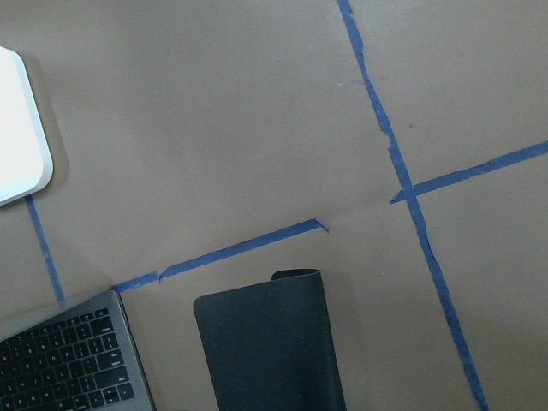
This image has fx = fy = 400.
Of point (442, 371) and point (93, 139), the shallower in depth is point (442, 371).
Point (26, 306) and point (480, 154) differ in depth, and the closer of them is point (480, 154).
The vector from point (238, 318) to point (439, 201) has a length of 22.3 centimeters.
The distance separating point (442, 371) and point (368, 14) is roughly 33.4 centimeters.
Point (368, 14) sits 36.6 centimeters from the camera.
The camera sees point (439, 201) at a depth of 35.7 centimeters.
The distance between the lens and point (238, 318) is 39.6 centimeters.
